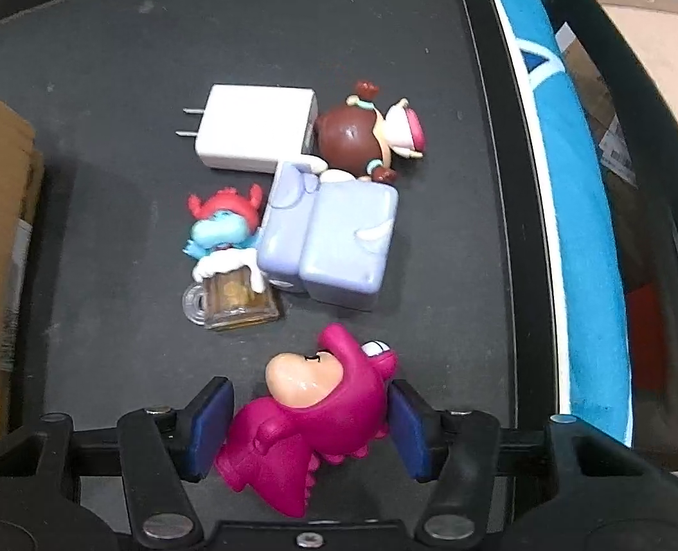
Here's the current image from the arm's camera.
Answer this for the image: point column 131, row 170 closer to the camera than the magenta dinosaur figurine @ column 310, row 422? No.
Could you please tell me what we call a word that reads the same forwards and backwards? A palindrome
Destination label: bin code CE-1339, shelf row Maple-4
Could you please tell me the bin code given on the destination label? The bin code on the destination label is CE-1339.
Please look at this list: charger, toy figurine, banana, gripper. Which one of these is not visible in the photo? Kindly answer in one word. Banana
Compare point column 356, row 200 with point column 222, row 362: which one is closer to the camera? The nearer one is point column 356, row 200.
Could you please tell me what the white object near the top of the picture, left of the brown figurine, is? It is a white plug-in power adapter with two metal prongs.
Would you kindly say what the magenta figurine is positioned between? The magenta figurine is between the two gripper fingers.
